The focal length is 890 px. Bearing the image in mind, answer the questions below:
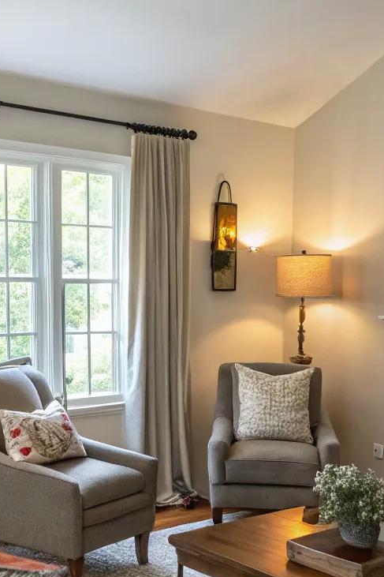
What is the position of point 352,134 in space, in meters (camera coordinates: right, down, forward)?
(0.99, -0.94, 5.67)

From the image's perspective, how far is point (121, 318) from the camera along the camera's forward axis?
17.9 ft

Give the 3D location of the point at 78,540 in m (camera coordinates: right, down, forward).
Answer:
(-0.49, 1.08, 3.77)

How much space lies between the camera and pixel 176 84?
17.5 feet

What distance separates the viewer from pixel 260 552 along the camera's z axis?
3025 millimetres

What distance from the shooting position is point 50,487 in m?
3.81

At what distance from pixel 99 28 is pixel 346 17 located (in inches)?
53.5

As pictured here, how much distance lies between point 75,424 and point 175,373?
2.26 feet

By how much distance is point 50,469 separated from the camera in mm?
4035

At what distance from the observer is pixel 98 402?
17.5ft

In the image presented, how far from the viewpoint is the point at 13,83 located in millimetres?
4883

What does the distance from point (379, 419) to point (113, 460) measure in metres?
1.88

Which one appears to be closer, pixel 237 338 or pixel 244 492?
pixel 244 492

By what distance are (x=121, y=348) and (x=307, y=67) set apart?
78.5 inches

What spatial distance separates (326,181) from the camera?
5866mm

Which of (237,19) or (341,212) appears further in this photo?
(341,212)

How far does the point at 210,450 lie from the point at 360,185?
1.95 m

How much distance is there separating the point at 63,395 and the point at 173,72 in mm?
1918

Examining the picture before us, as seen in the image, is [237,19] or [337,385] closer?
[237,19]

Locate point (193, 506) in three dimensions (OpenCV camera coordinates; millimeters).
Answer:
(8, 1318, 5317)

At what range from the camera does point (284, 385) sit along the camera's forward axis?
16.9ft
